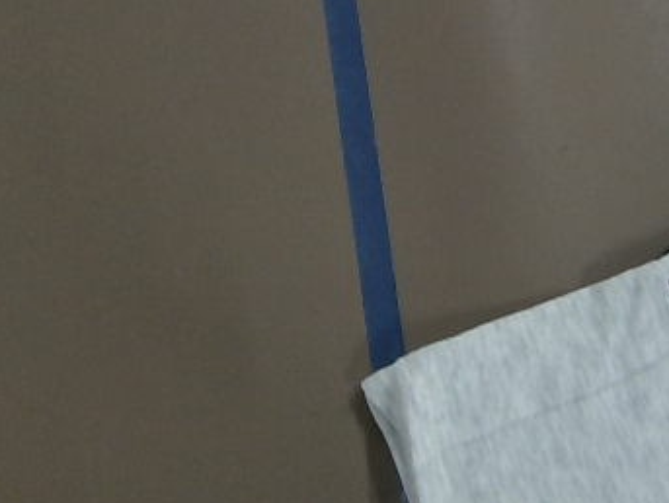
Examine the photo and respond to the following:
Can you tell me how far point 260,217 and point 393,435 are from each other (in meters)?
0.070

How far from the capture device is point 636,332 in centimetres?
26.3

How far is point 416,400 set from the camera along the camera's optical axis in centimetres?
24.9

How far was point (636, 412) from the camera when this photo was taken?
0.259 m

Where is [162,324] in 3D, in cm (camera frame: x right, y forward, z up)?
(-4.5, 24.9, -1.9)

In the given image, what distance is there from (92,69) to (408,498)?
0.146 metres

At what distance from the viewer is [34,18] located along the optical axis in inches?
10.14

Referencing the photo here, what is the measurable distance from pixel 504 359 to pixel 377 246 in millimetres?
48

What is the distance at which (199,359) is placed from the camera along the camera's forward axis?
24.8cm

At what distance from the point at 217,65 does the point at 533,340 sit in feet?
0.394

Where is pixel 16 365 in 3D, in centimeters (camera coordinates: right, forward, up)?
(-8.0, 24.2, -2.8)

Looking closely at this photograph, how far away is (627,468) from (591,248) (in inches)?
2.51

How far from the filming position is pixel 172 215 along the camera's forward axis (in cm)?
25.4

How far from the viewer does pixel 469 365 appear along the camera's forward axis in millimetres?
252

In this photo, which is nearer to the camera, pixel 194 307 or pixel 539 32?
pixel 194 307

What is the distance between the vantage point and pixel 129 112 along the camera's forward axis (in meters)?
0.257

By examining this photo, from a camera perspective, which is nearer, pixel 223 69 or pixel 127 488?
pixel 127 488

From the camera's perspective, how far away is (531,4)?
0.914ft

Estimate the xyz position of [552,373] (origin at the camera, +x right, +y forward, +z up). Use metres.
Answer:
(0.062, 0.257, -0.035)
